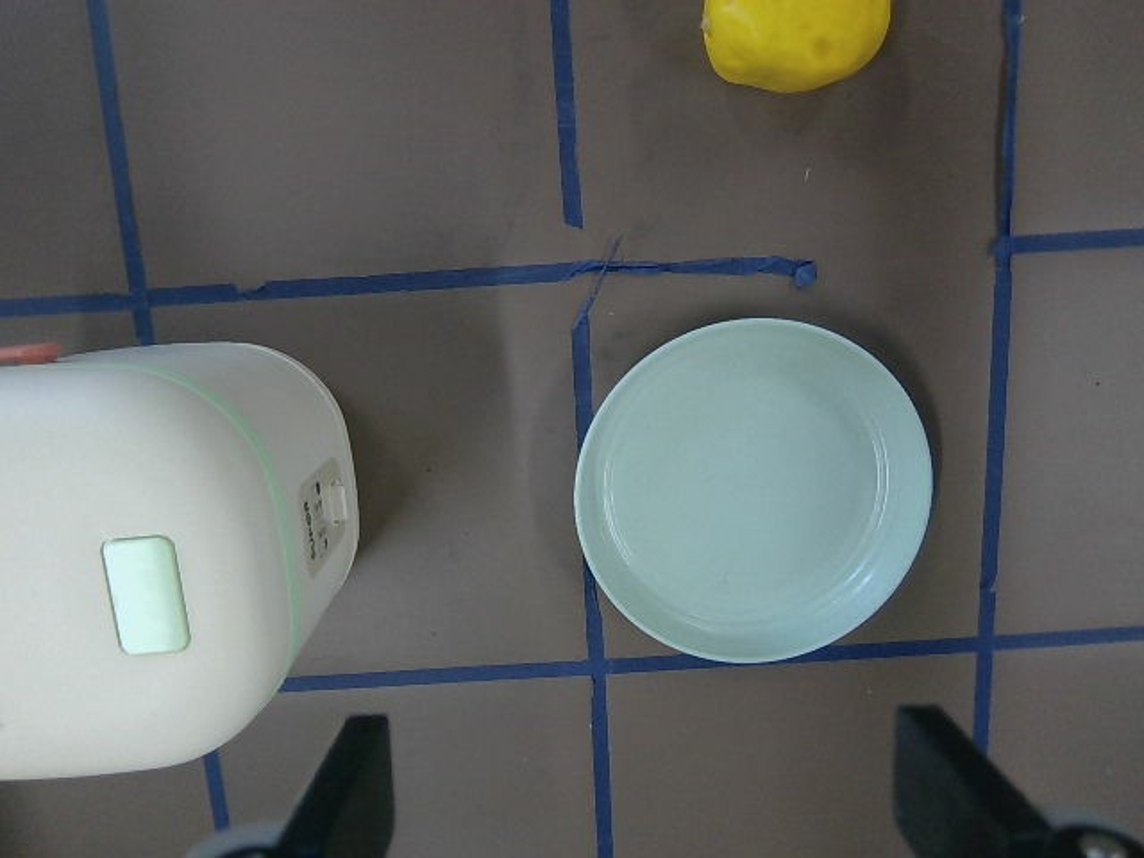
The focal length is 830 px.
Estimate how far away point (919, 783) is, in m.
0.136
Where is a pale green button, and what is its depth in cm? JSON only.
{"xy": [140, 563], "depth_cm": 29.8}
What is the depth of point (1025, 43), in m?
0.438
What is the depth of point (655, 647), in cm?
50.5
